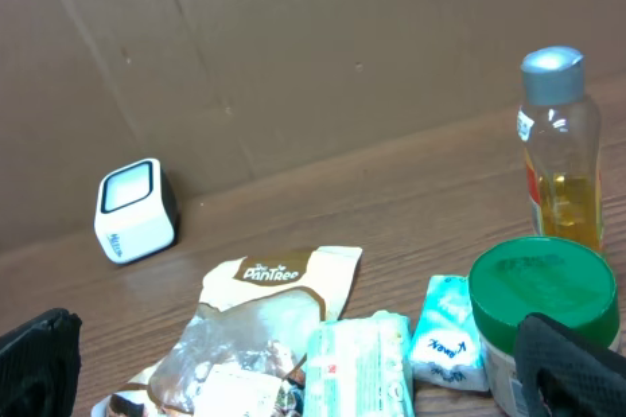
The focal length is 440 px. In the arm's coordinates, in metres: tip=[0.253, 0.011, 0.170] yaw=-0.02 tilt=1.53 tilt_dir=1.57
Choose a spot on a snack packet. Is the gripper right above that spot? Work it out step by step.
Snack packet: at (271, 295)
Going straight down, the gripper lands: below the picture
Gap right in the picture ≈ -0.091 m
Gap up in the picture ≈ 0.214 m
Picture right, in the arm's axes = (cos(yaw), sin(yaw)) = (cos(-0.02), sin(-0.02)) = (1.000, -0.020)
Picture up, in the arm's axes = (-sin(yaw), cos(yaw)) = (0.020, 1.000)
Move = gap right · picture right + gap up · picture up = -0.091 · (1.000, -0.020) + 0.214 · (0.020, 1.000) = (-0.087, 0.216) m
Goal = tip + move = (0.253, 0.011) + (-0.087, 0.216) = (0.166, 0.227) m
Distance to move = √((-0.087)² + 0.216²) = 0.233 m
Lined up (within 0.02 m)? 0.233 ≥ 0.02, so no
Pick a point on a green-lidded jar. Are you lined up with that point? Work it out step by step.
Green-lidded jar: at (540, 275)
Going straight down, the gripper lands: below the picture
Gap right in the picture ≈ 0.086 m
Gap up in the picture ≈ 0.100 m
Picture right, in the arm's axes = (cos(yaw), sin(yaw)) = (cos(-0.02), sin(-0.02)) = (1.000, -0.020)
Picture up, in the arm's axes = (-sin(yaw), cos(yaw)) = (0.020, 1.000)
Move = gap right · picture right + gap up · picture up = 0.086 · (1.000, -0.020) + 0.100 · (0.020, 1.000) = (0.088, 0.098) m
Goal = tip + move = (0.253, 0.011) + (0.088, 0.098) = (0.341, 0.109) m
Distance to move = √(0.088² + 0.098²) = 0.132 m
Lined up (within 0.02 m)? 0.132 ≥ 0.02, so no
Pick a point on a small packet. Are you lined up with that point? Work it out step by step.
Small packet: at (447, 347)
Going straight down, the gripper lands: below the picture
Gap right in the picture ≈ 0.034 m
Gap up in the picture ≈ 0.118 m
Picture right, in the arm's axes = (cos(yaw), sin(yaw)) = (cos(-0.02), sin(-0.02)) = (1.000, -0.020)
Picture up, in the arm's axes = (-sin(yaw), cos(yaw)) = (0.020, 1.000)
Move = gap right · picture right + gap up · picture up = 0.034 · (1.000, -0.020) + 0.118 · (0.020, 1.000) = (0.036, 0.117) m
Goal = tip + move = (0.253, 0.011) + (0.036, 0.117) = (0.289, 0.128) m
Distance to move = √(0.036² + 0.117²) = 0.122 m
Lined up (within 0.02 m)? 0.122 ≥ 0.02, so no
